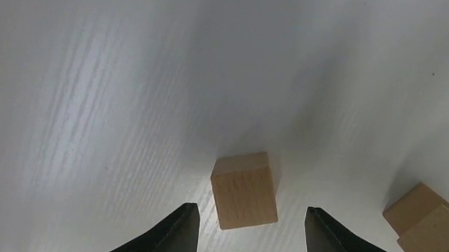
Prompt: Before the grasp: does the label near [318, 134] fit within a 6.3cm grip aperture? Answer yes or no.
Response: not in this picture

